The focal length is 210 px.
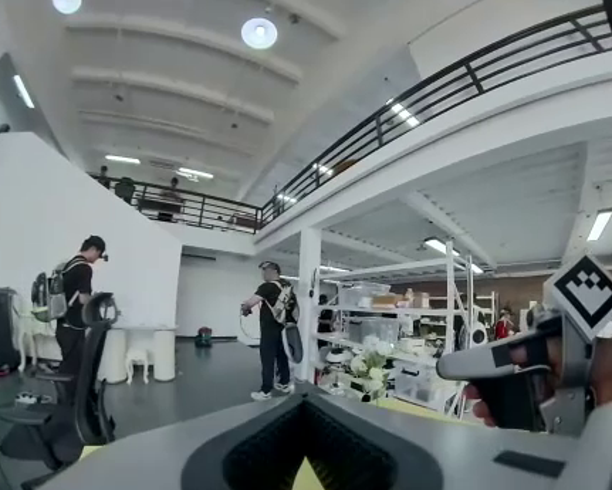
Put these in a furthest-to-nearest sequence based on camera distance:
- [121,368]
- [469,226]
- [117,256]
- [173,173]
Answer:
[173,173] → [469,226] → [117,256] → [121,368]

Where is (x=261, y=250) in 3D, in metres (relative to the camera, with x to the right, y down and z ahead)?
(-1.025, 0.117, 4.969)

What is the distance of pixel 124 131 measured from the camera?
530.8 centimetres

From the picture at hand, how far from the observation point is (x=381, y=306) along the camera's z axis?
2.04 meters

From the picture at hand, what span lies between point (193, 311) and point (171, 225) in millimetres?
2354

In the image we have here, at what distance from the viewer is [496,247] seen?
3.94 metres

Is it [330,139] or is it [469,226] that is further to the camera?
[330,139]

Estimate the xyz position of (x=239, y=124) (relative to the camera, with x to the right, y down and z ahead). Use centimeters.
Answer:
(-191.6, -363.6, 601.4)

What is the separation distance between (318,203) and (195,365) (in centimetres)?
335.1

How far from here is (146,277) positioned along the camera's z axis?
2.72 m

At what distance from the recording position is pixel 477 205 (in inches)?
104.42

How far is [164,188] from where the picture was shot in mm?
4583

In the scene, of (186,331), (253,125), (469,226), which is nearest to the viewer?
(469,226)

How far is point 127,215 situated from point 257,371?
10.681ft

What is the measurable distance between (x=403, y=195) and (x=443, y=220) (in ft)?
4.09

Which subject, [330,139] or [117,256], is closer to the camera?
[117,256]

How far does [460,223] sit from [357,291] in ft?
8.00

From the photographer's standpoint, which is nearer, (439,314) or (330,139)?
(439,314)

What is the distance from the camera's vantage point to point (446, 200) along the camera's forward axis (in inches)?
108.22

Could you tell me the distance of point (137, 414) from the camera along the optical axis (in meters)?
1.29

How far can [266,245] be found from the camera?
4791 millimetres

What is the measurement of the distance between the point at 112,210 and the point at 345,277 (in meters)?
3.53

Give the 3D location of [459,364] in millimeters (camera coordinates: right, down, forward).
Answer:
(144, 103, 153)
